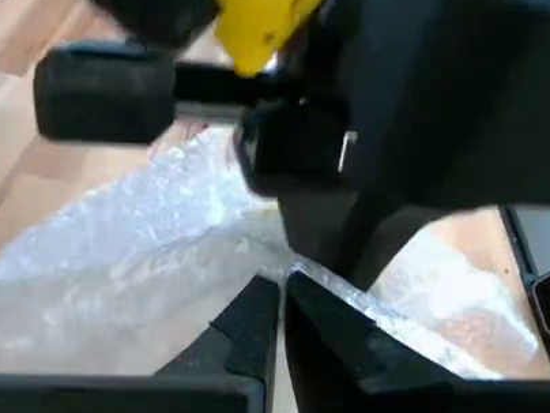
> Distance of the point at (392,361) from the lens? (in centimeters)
6.4 cm.
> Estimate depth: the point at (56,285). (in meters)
0.249 m.
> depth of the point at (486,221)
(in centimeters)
41.0 cm.
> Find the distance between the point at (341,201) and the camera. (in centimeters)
13.8 cm.
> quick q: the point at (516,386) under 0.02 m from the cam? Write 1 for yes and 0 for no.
0
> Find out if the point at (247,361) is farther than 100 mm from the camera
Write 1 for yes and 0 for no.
0
